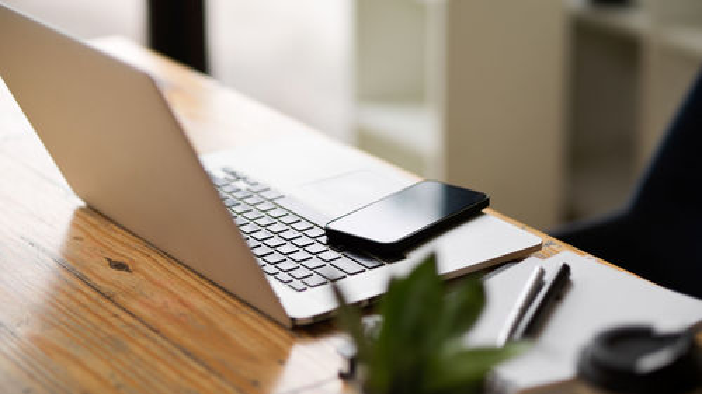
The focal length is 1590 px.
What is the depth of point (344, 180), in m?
1.571
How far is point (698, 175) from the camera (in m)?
1.822
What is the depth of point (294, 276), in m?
1.337
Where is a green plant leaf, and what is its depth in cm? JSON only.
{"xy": [406, 330], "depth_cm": 106.4}
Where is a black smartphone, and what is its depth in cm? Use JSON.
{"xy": [405, 218], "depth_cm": 141.3}
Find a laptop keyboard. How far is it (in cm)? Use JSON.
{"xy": [285, 236], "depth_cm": 141.8}
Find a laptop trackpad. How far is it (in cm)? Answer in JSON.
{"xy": [347, 191], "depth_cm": 153.9}
